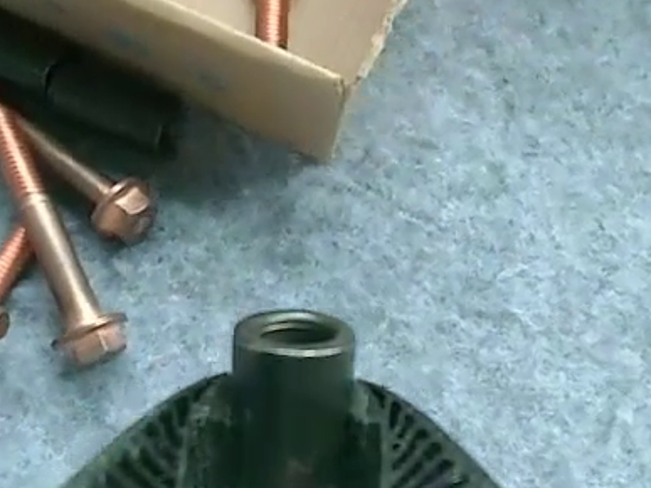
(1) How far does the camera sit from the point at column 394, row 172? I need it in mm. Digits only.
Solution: 230
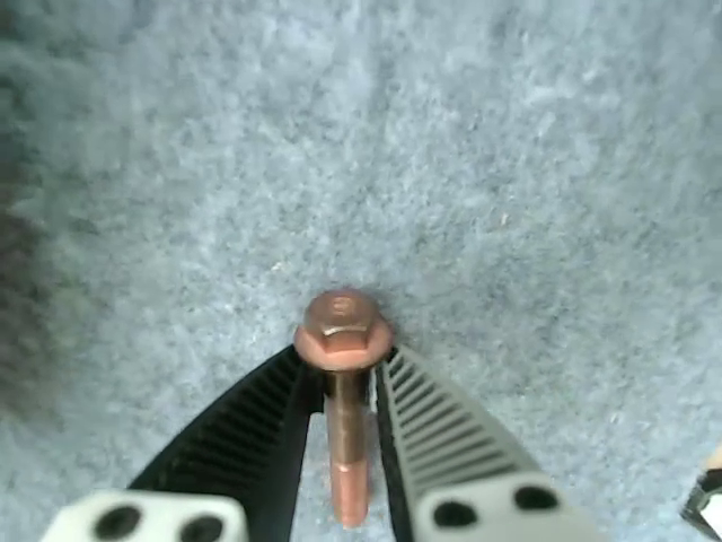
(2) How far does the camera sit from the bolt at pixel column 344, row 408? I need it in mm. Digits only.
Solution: 117
